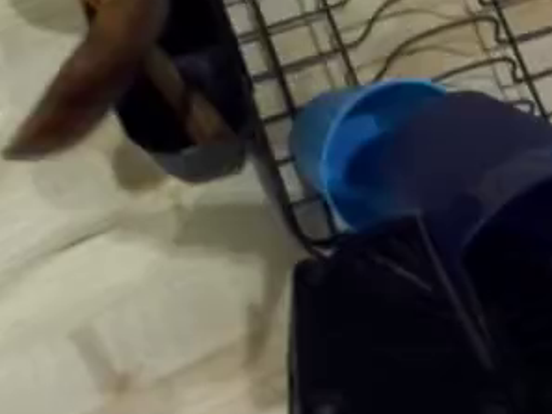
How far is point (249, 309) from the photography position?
399 mm

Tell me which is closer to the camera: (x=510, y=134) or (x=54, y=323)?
(x=510, y=134)

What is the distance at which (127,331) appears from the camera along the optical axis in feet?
1.272

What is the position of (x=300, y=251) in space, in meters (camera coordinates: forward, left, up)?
(0.409, -0.015, -0.027)

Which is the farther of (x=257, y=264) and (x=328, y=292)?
(x=257, y=264)

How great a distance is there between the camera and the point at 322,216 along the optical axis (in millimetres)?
412

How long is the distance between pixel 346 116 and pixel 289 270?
133 millimetres

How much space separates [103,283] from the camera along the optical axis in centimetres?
39.0

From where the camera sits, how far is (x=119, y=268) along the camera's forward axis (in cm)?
39.3

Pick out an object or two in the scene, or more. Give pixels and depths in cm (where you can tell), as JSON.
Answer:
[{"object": "dark utensil holder", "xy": [190, 12]}, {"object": "bright blue cup", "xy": [348, 145], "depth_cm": 30.5}]

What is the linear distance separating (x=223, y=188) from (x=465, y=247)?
9.93 inches

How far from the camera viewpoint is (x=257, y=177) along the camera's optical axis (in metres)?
0.412

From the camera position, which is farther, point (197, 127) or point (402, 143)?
point (197, 127)

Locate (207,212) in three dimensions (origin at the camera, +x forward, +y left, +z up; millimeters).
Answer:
(405, 41, -3)

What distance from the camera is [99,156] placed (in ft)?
1.318

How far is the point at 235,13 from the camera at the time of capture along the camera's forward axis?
0.424 meters

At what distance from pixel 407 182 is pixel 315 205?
0.663ft

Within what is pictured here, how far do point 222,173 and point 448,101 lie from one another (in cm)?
18.1
